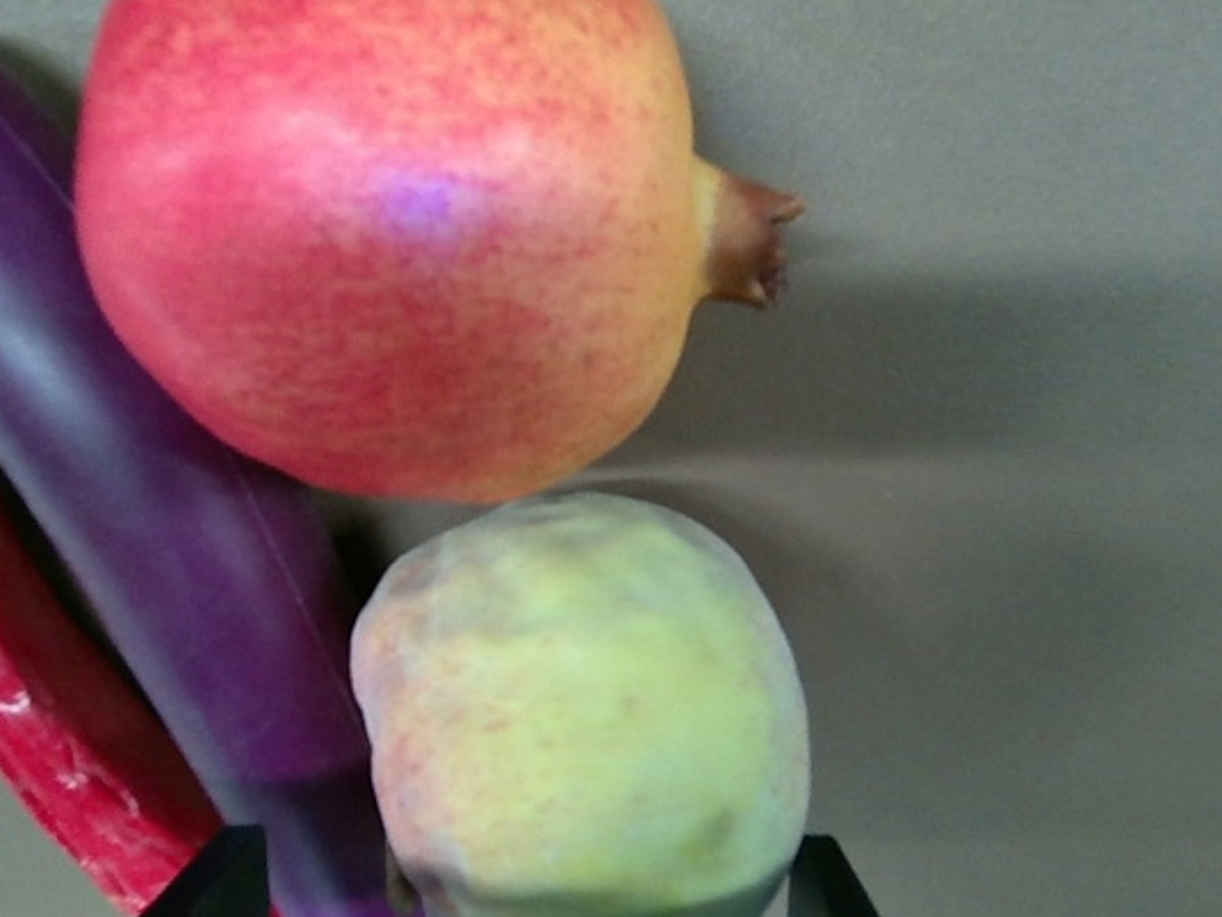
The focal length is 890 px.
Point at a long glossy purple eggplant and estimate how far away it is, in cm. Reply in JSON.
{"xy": [199, 550], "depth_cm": 13.4}
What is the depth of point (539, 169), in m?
0.08
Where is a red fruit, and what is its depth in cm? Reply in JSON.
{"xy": [406, 224], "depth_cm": 8.3}
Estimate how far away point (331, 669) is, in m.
0.15
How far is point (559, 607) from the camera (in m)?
0.12
